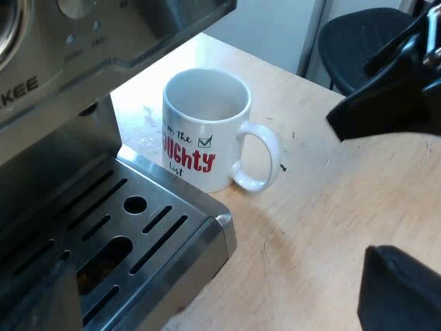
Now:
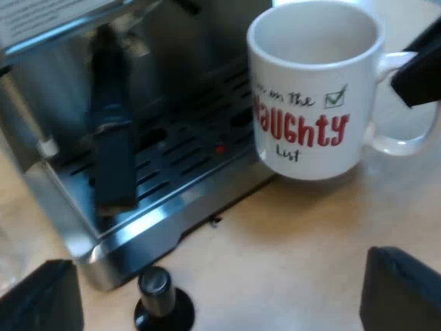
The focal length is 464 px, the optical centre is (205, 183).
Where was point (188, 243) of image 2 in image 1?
out of view
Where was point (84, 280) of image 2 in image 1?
out of view
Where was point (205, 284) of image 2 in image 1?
out of view
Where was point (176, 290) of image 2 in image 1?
out of view
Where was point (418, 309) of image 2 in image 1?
on the gripper
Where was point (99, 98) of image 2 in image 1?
out of view
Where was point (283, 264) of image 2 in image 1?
out of view
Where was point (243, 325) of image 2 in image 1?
out of view
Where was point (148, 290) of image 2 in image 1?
out of view
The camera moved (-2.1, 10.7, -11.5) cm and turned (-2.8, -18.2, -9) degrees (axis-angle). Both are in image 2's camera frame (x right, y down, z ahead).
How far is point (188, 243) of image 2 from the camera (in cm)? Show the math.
In image 1: out of view, so can't triangulate
Depth by eye ≈ 43.1 cm
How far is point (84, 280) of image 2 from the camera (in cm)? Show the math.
In image 1: out of view, so can't triangulate
Depth by eye ≈ 41.2 cm
